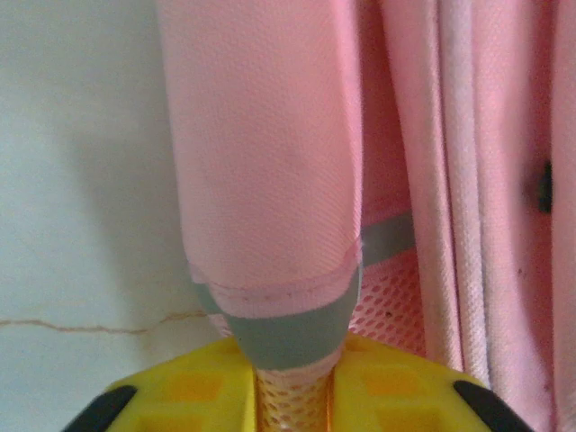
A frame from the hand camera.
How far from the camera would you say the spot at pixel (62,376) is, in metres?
0.089 metres.
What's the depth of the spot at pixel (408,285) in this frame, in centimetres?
10.7 centimetres.
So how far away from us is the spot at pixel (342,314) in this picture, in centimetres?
6.9 centimetres.
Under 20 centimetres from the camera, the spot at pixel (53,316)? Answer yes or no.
Yes.
